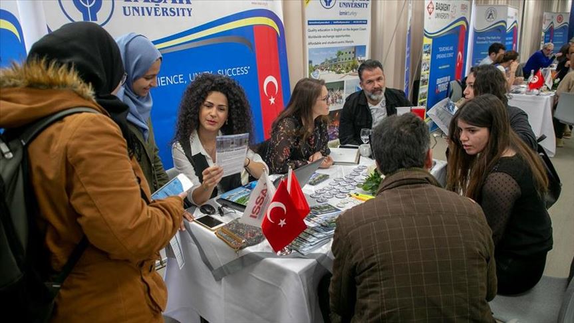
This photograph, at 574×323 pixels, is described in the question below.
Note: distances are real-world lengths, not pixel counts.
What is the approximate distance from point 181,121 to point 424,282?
1577 mm

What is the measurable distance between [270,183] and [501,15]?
8417mm

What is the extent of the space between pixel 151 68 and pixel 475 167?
5.24ft

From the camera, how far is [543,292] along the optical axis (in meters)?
1.62

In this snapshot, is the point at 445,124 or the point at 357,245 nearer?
the point at 357,245

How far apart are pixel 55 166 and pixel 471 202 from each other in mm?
1144

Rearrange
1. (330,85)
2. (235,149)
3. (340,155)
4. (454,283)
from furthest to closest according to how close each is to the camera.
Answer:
(330,85) > (340,155) > (235,149) > (454,283)

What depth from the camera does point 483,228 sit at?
1112mm

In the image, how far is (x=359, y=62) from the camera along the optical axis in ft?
15.6

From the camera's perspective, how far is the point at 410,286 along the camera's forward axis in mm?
1045

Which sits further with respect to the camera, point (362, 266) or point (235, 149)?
point (235, 149)

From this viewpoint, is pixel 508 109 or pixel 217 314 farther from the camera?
pixel 508 109

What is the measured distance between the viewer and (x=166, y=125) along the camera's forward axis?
2.88m

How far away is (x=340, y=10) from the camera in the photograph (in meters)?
4.32

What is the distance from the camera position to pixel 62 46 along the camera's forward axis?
943 mm

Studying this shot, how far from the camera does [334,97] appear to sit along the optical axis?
4.55m

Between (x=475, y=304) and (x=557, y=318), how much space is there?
26.3 inches

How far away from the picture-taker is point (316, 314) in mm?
1479

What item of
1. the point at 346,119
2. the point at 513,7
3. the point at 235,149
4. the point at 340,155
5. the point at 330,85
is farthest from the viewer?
the point at 513,7

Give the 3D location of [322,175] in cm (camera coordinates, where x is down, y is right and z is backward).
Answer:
(9, 22, -227)

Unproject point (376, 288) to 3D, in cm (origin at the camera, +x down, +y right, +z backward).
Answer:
(36, 25, -107)

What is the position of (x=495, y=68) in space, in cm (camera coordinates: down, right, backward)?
(-66, 147, -264)

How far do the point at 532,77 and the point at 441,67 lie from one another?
139 centimetres
